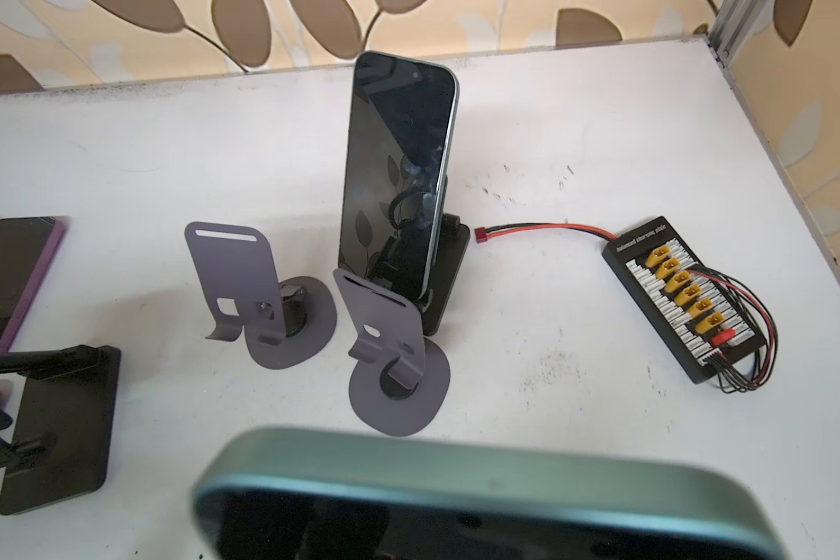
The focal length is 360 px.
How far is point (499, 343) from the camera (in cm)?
32.7
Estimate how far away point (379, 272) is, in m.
0.27
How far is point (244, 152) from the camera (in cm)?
43.8
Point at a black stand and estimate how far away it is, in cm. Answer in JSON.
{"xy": [55, 455], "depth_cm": 29.1}
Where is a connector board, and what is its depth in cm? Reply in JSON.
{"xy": [701, 323], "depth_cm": 31.0}
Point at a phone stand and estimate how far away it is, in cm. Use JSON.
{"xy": [243, 254], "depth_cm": 24.8}
